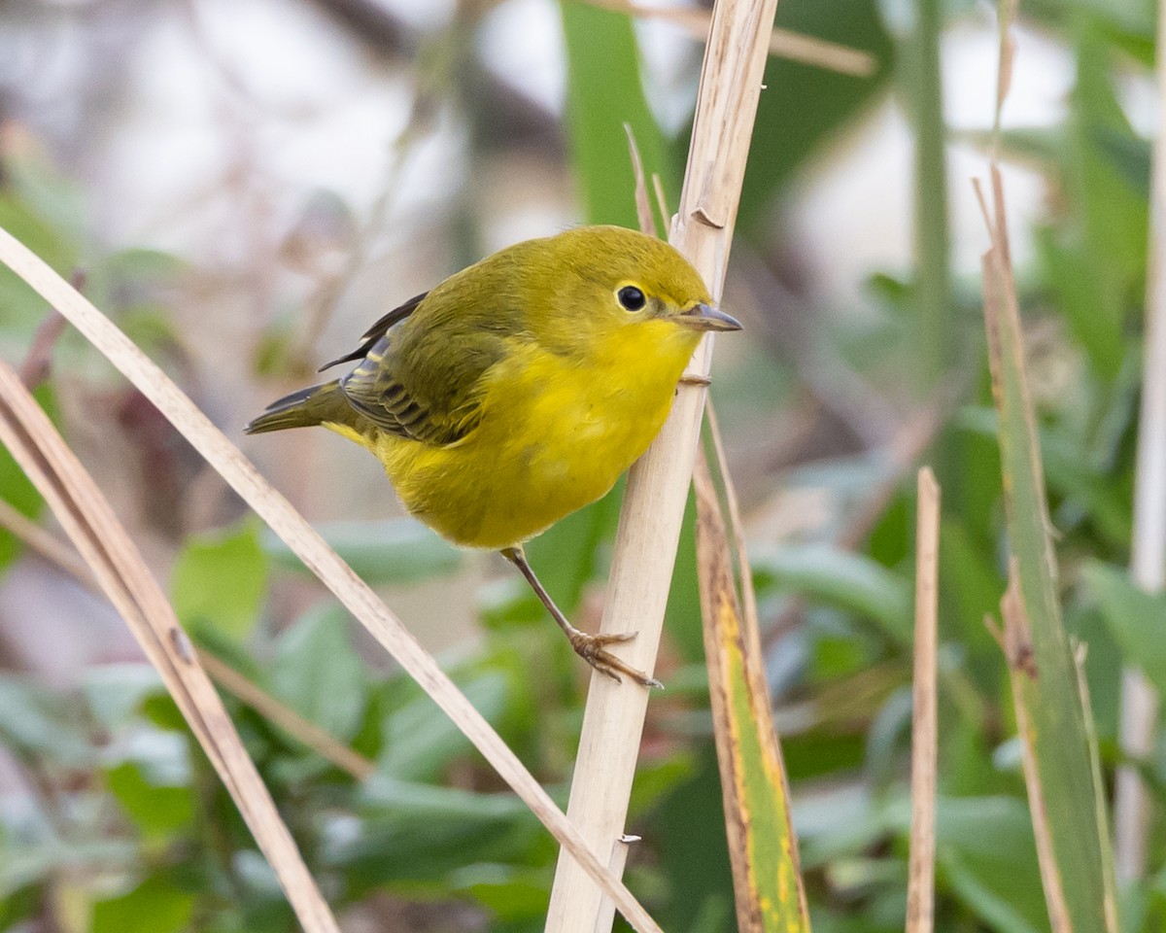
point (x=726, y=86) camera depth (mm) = 332
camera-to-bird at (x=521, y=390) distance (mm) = 382
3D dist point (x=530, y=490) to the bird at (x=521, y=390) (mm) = 20
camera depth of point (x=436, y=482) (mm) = 403
